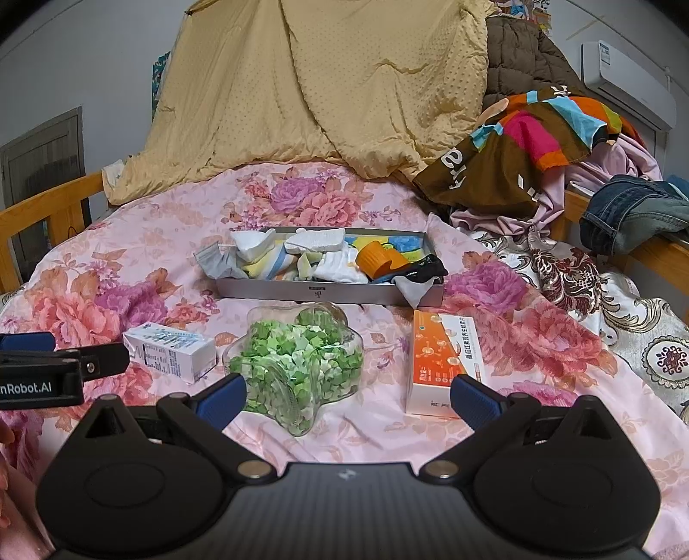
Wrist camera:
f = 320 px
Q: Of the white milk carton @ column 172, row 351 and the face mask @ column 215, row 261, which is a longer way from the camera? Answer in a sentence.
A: My answer is the face mask.
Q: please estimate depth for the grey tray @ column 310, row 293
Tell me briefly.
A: Maybe 45.8 centimeters.
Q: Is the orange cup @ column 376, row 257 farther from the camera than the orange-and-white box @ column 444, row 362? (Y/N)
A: Y.
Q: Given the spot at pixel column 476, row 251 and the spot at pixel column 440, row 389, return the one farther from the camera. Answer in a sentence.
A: The spot at pixel column 476, row 251 is deeper.
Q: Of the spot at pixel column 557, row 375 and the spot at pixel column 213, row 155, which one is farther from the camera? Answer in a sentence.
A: The spot at pixel column 213, row 155 is further away.
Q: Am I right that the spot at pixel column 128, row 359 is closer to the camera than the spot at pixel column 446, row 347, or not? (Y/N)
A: Y.
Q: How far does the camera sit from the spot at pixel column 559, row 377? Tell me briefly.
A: 28.8 centimeters from the camera.
